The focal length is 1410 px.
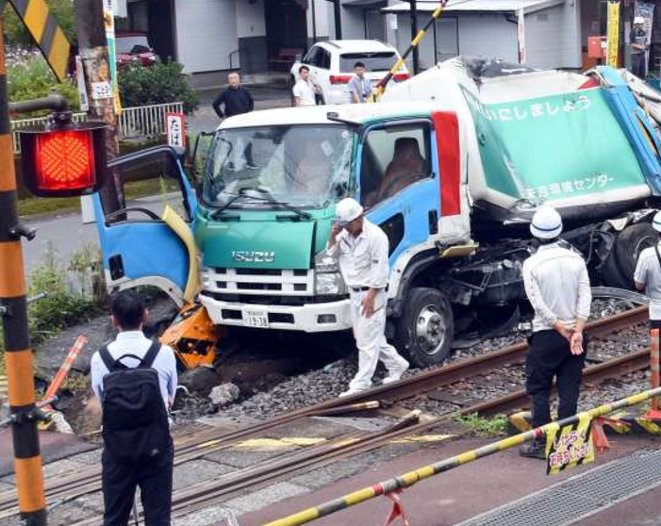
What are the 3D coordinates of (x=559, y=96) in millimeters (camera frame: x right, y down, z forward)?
(2610, -1896, 16040)

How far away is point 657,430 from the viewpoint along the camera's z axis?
10.3 metres

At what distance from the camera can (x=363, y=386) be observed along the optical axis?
12.3 meters

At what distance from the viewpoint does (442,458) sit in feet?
33.1

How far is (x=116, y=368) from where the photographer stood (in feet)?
24.6

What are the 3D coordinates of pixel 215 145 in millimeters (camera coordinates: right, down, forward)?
(-1122, -1146, 13773)

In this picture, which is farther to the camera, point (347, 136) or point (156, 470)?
point (347, 136)

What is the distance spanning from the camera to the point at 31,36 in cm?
644

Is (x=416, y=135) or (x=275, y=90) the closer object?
(x=416, y=135)

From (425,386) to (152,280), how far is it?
273 cm

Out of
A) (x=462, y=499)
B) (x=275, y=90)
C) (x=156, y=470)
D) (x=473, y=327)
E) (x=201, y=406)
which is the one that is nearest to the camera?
(x=156, y=470)

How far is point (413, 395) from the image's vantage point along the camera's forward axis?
12318 millimetres

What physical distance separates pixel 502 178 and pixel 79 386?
4.93 meters

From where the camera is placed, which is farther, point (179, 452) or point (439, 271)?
point (439, 271)

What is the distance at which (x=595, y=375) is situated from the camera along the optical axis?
12.7 meters

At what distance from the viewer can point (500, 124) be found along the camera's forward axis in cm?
1518

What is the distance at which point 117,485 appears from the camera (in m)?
7.50

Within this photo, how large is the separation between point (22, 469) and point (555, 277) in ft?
14.0

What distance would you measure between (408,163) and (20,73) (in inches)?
513

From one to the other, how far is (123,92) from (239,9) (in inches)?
570

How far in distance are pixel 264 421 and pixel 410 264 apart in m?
2.65

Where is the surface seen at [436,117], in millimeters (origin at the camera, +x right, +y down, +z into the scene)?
(1027, -1417, 13706)

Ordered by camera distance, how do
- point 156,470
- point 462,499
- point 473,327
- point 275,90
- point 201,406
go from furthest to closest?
point 275,90 > point 473,327 > point 201,406 > point 462,499 > point 156,470
